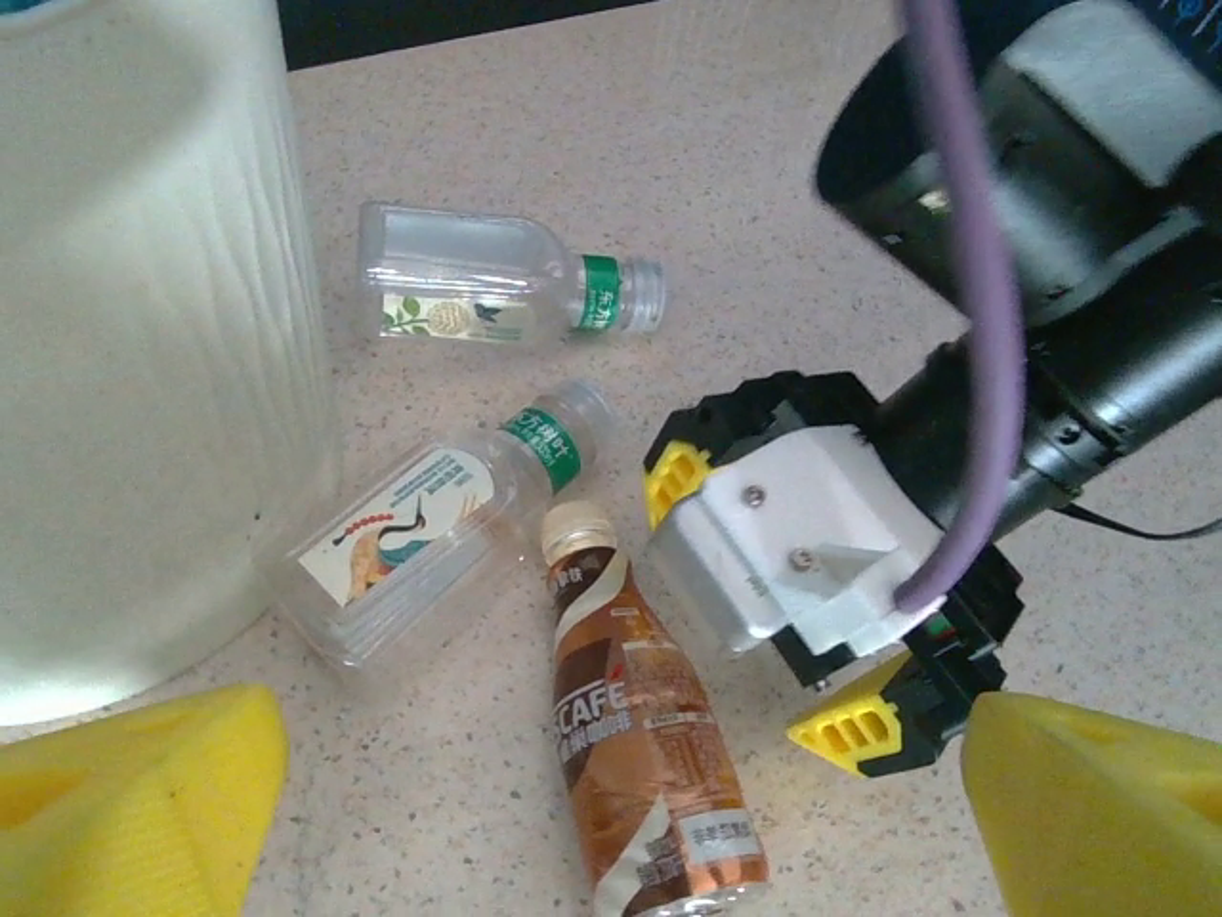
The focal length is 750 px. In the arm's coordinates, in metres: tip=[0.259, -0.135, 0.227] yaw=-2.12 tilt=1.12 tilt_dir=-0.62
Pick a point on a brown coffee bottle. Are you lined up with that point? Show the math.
Brown coffee bottle: at (640, 767)
Where the gripper would land if lowered vertically: (532, 908)
Error right in the picture ≈ 0.029 m
Error up in the picture ≈ 0.035 m
Picture right, in the arm's axes = (cos(yaw), sin(yaw)) = (cos(-2.12), sin(-2.12)) = (-0.522, -0.853)
Picture up, in the arm's axes = (-sin(yaw), cos(yaw)) = (0.853, -0.522)
Move = error right * picture right + error up * picture up = 0.029 * (-0.522, -0.853) + 0.035 * (0.853, -0.522) = (0.015, -0.043) m
New position = tip + move = (0.259, -0.135) + (0.015, -0.043) = (0.274, -0.178) m
Length of the move = sqrt(0.015^2 + (-0.043)^2) = 0.046 m
Lined up (within 0.02 m)? 0.046 >= 0.02, so no
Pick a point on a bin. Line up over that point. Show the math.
Bin: at (134, 344)
Where the gripper would land if lowered vertically: (532, 908)
Error right in the picture ≈ -0.110 m
Error up in the picture ≈ 0.095 m
Picture right, in the arm's axes = (cos(yaw), sin(yaw)) = (cos(-2.12), sin(-2.12)) = (-0.522, -0.853)
Picture up, in the arm's axes = (-sin(yaw), cos(yaw)) = (0.853, -0.522)
Move = error right * picture right + error up * picture up = -0.110 * (-0.522, -0.853) + 0.095 * (0.853, -0.522) = (0.138, 0.044) m
New position = tip + move = (0.259, -0.135) + (0.138, 0.044) = (0.397, -0.091) m
Length of the move = sqrt(0.138^2 + 0.044^2) = 0.145 m
Lined up to begin with (within 0.02 m)? 0.145 >= 0.02, so no
